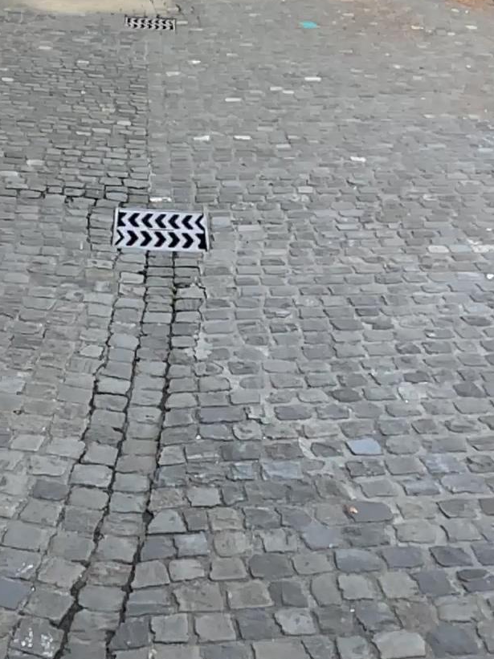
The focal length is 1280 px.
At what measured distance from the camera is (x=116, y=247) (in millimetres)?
4728

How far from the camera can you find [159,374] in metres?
3.75

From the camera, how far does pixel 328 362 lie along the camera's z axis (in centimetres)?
387

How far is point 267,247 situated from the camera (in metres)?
4.80

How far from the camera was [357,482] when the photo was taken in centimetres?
320

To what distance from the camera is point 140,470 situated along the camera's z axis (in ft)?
10.6

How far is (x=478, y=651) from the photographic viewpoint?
256 cm
